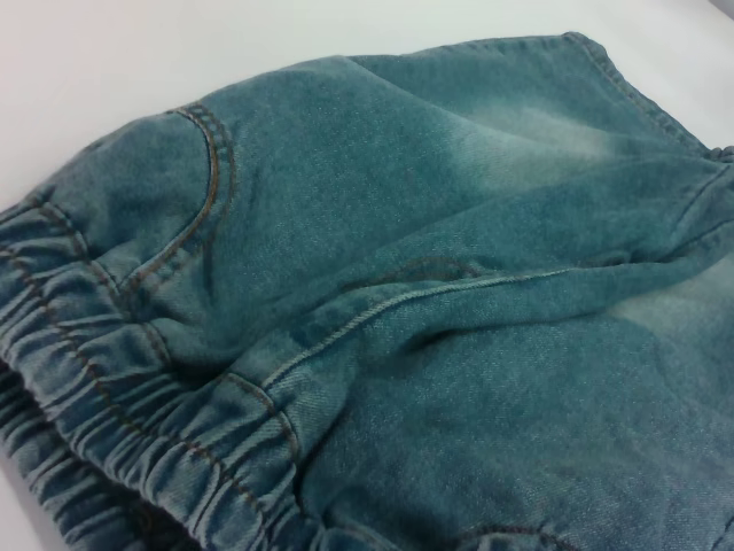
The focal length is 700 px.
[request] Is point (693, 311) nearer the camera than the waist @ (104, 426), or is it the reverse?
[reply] waist @ (104, 426)
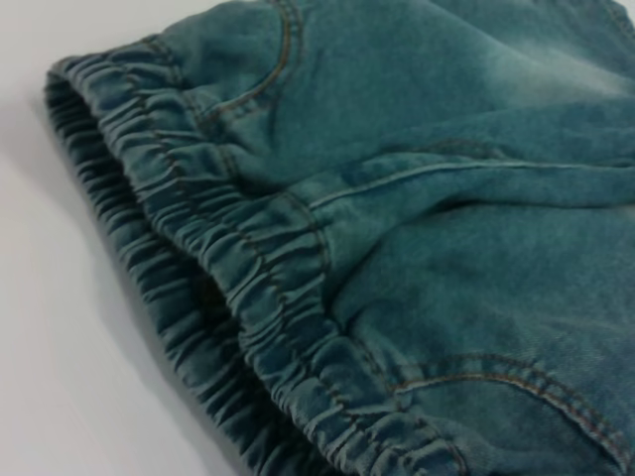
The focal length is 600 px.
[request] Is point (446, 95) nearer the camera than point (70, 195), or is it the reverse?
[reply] point (70, 195)
